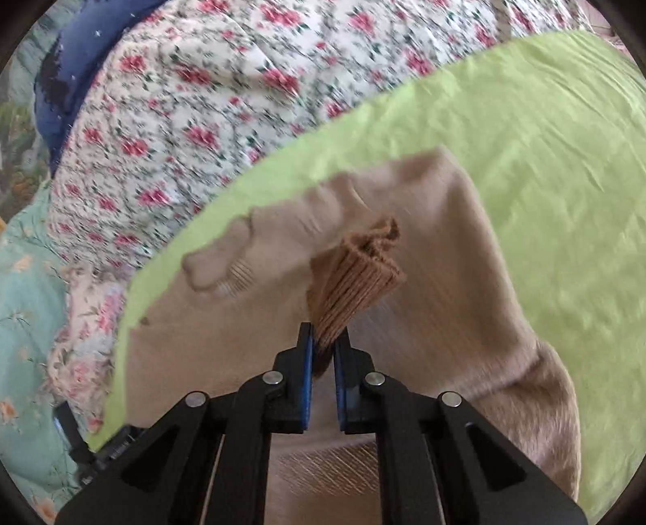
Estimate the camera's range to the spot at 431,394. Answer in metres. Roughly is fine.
The depth is 0.10 m.

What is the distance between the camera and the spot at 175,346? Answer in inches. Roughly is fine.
That's 9 in.

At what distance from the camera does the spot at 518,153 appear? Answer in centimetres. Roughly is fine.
Its depth is about 14 cm.

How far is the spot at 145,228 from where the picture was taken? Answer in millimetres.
Somewhere near 399 mm.

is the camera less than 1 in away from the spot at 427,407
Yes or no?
No.

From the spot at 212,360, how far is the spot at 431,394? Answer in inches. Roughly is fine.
Just about 7 in.

